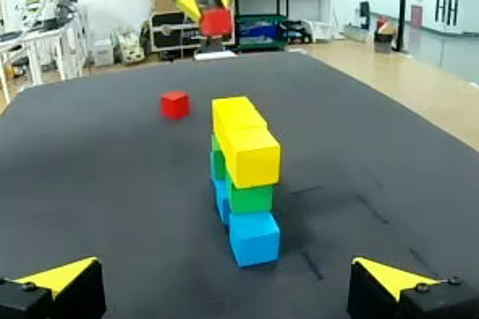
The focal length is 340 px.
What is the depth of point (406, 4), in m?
3.802
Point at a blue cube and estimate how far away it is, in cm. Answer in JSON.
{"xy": [254, 235], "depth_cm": 23.0}
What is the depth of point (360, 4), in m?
4.634
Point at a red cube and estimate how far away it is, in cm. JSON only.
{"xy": [172, 102], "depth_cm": 47.3}
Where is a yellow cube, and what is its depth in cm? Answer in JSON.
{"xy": [251, 151], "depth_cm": 21.8}
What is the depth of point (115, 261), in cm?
24.2
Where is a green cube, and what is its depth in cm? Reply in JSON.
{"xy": [245, 199], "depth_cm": 24.3}
